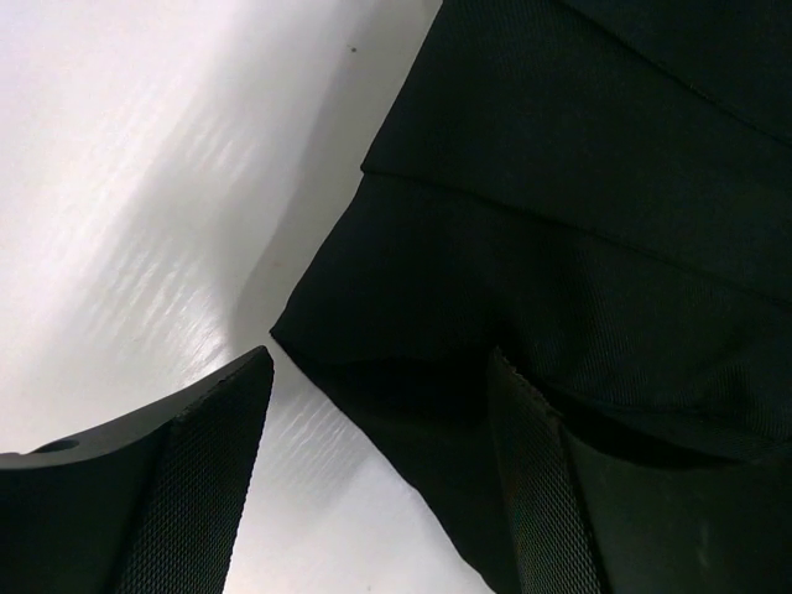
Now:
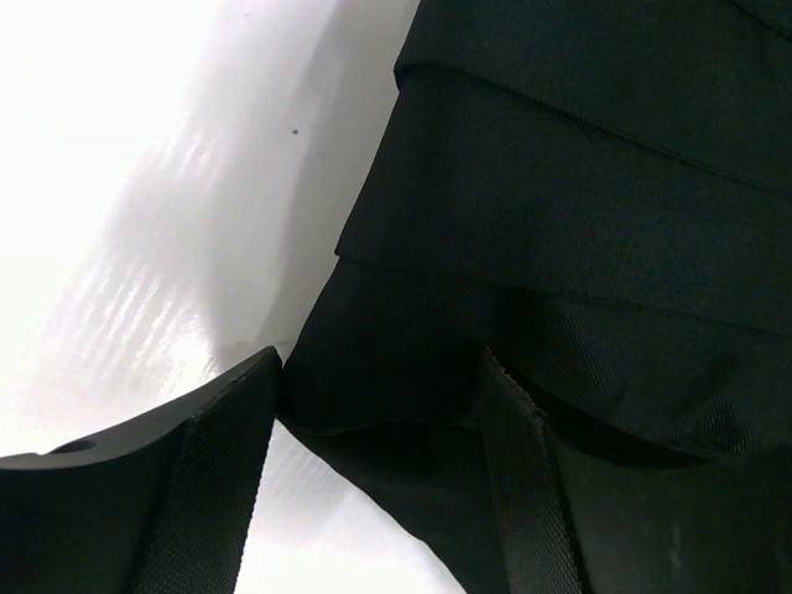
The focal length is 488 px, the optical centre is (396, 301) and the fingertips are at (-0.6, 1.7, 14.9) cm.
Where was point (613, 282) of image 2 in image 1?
[642, 228]
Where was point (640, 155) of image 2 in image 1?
[681, 94]
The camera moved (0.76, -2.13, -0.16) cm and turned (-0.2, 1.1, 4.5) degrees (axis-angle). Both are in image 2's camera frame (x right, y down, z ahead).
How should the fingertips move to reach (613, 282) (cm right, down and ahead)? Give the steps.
Same point in image 1: (642, 228)
Lens distortion: small
Corrected for the turn = (642, 228) rotated by (0.2, -1.1, -4.5) degrees = (624, 208)
Shift in y = 208 - 282 = -74 px
Pixels from centre = 208 - 301 = -93 px
Depth = (focal length * move down - pixels from centre * move ahead) / shift = (488 * (-2.13) - (-93) * (-0.16)) / (-74) = (-1039.44 - 14.88) / (-74) = -1054.32 / (-74) = 14.2 cm
Right of the camera = (x - centre x) * depth / focal length = (613 - 396) * 14.2 / 488 = 6.3 cm
Down from the camera = (y - centre y) * depth / focal length = (282 - 301) * 14.2 / 488 = -0.6 cm
From the fingertips = (right, down, depth) - fingertips = (6.3, -0.6, 14.2) - (-0.6, 1.7, 14.9) = (6.9, -2.3, -0.7) cm
Is that point where the fingertips would close? no
